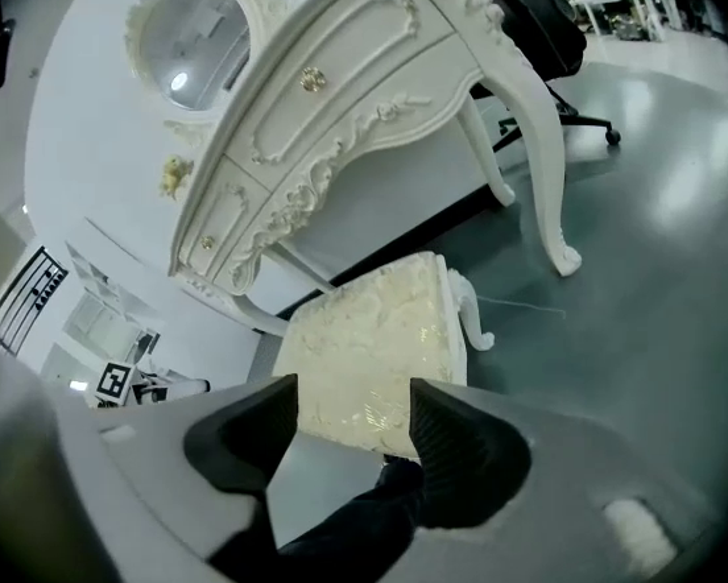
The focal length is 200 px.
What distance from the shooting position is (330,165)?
11.44 inches

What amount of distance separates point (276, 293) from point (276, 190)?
102.0 cm

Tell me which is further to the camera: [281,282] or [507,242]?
[281,282]

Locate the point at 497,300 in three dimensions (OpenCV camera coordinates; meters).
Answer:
(0.426, 0.030, 0.575)

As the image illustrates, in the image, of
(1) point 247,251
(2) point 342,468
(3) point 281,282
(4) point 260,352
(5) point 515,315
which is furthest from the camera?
(4) point 260,352

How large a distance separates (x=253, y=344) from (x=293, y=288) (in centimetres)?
83.1

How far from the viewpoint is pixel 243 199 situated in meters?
0.34

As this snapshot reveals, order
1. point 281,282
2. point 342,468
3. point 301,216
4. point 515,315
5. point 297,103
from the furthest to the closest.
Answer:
point 281,282 > point 342,468 > point 515,315 > point 301,216 > point 297,103

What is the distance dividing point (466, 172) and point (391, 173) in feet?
0.96

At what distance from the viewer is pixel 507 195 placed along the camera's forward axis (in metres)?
0.64

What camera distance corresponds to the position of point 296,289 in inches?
47.24

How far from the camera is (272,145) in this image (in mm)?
264

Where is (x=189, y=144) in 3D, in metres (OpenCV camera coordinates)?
(-0.669, -0.566, 0.494)

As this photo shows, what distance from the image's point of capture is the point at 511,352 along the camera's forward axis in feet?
1.58

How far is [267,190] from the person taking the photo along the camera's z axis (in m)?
0.33

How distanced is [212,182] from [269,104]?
0.644 ft

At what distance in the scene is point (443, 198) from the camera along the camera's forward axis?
740 mm

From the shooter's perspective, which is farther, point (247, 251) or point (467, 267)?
point (467, 267)

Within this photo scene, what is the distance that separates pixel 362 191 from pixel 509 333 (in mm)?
705

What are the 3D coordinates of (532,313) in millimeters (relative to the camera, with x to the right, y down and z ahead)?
(485, 66, 484)

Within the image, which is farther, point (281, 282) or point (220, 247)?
point (281, 282)

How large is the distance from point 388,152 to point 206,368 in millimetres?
1777

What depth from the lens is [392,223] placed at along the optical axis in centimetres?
83.8
